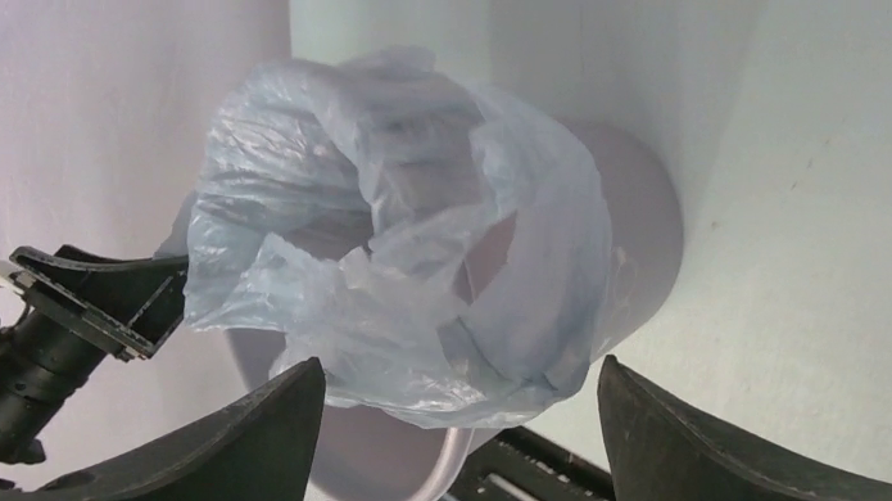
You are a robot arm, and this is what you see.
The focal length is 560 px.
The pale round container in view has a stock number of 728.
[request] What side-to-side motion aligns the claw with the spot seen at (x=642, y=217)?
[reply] Right 5.3in.
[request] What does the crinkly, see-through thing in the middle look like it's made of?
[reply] Thin plastic film
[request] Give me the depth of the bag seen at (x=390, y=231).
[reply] 8.7in.
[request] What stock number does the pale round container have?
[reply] The pale round container's stock number is 728.
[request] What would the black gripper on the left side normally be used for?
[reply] It is normally used for grasping and holding objects.
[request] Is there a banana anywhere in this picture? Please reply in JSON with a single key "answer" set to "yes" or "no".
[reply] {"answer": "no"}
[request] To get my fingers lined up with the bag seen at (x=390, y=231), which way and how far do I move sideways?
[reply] Left 1.1in.
